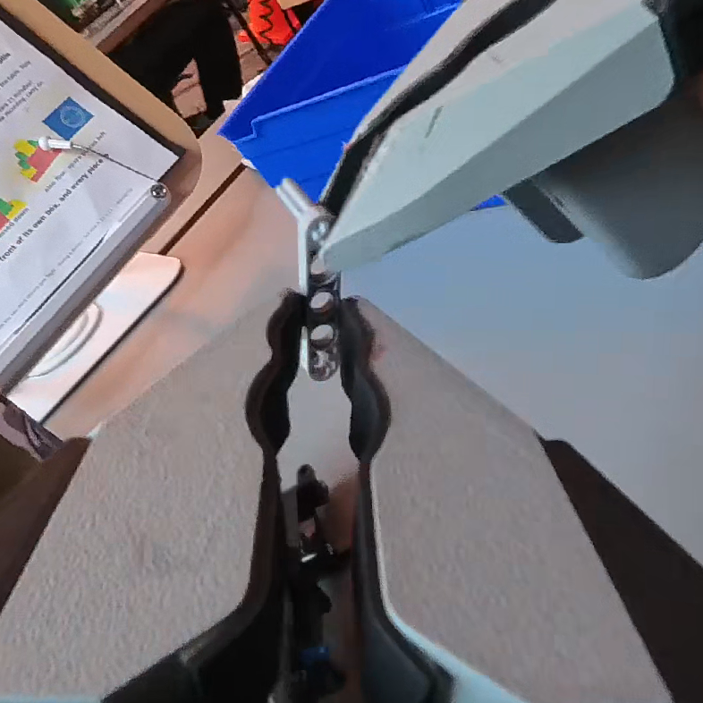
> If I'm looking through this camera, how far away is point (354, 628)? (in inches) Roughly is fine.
The camera is 11 in from point (354, 628).
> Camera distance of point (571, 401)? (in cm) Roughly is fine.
Looks like 30 cm.
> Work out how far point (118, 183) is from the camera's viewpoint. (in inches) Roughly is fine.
The camera is 21 in from point (118, 183).
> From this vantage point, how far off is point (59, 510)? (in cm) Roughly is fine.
I'd estimate 8 cm.
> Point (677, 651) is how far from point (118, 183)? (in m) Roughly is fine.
About 0.54 m apart.
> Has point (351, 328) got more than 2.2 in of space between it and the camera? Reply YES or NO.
YES
